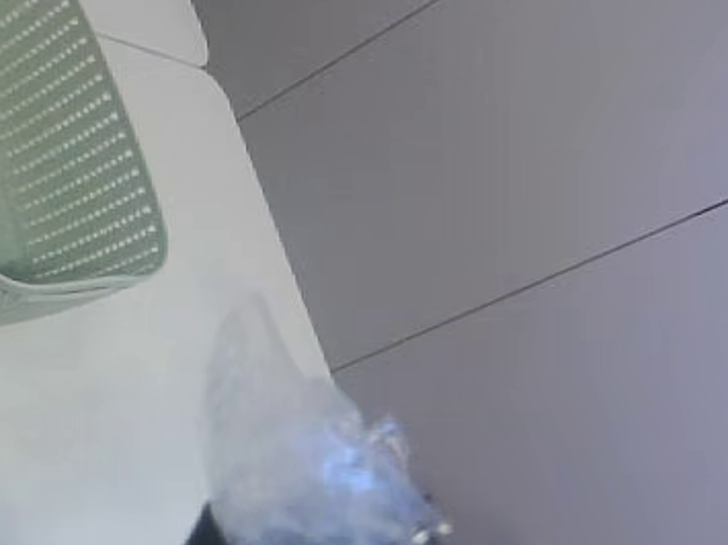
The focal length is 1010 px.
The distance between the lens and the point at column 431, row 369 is 1.38 metres.
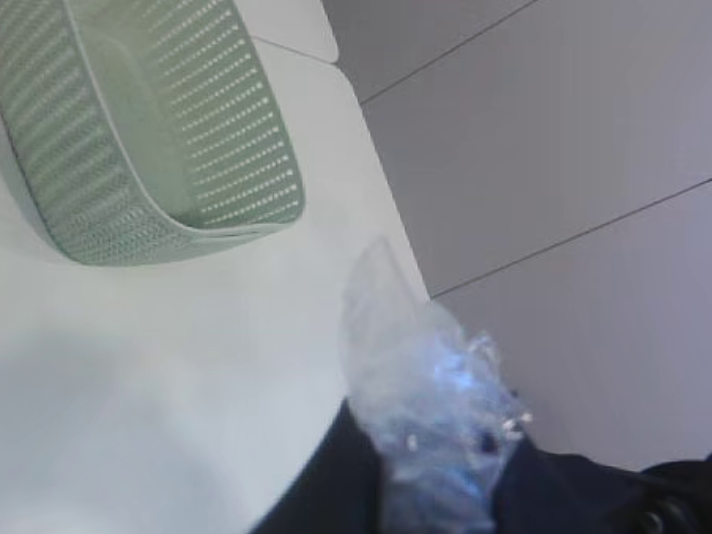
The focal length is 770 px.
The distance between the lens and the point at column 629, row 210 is 1.23 metres.
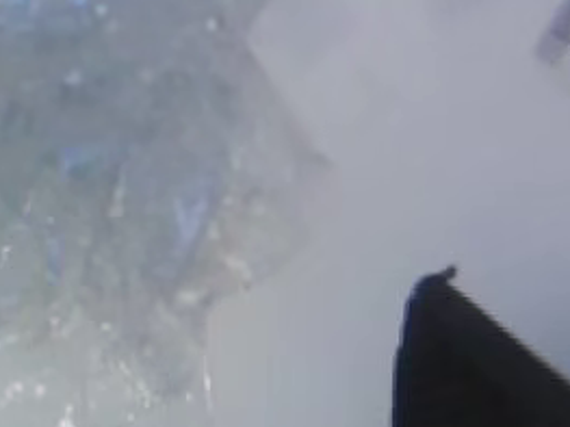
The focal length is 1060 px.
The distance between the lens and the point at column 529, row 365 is 0.11 metres.
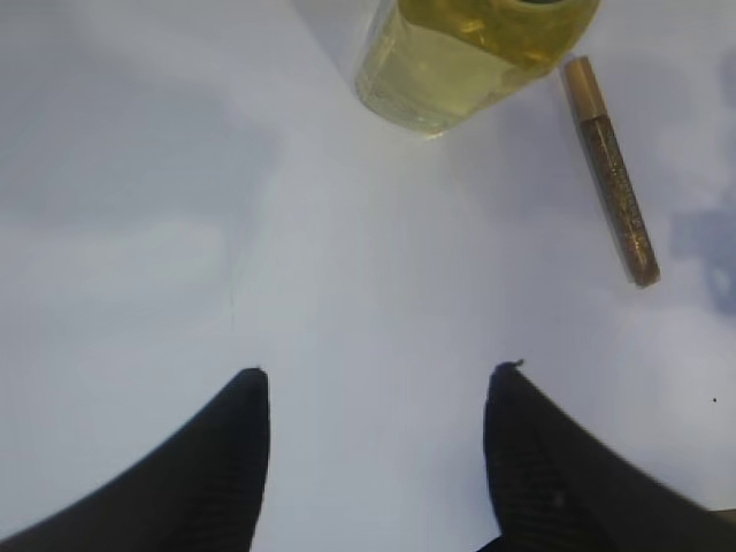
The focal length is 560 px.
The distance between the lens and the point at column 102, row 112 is 0.27 metres.
